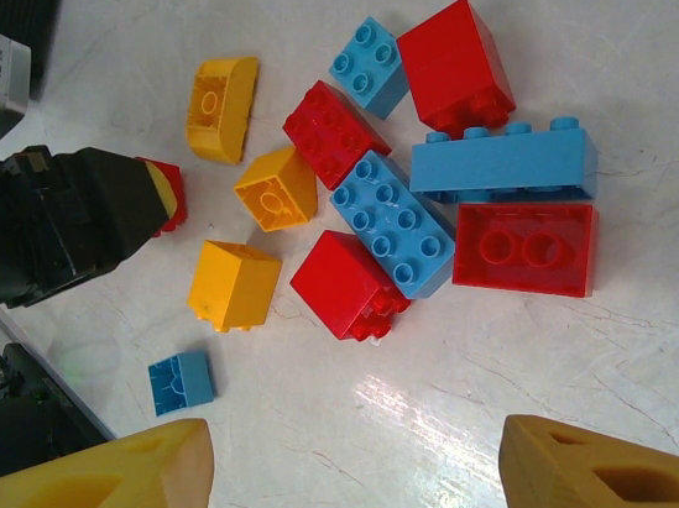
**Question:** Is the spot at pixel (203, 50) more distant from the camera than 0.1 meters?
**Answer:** yes

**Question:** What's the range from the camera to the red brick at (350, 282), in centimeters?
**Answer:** around 20.7 centimeters

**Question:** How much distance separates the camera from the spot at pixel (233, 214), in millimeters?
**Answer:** around 298 millimeters

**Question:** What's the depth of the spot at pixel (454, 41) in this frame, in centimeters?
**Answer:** around 18.7 centimeters

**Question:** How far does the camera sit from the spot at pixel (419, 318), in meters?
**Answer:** around 0.222 meters

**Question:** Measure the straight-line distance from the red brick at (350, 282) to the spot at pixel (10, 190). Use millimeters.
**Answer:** around 162 millimeters

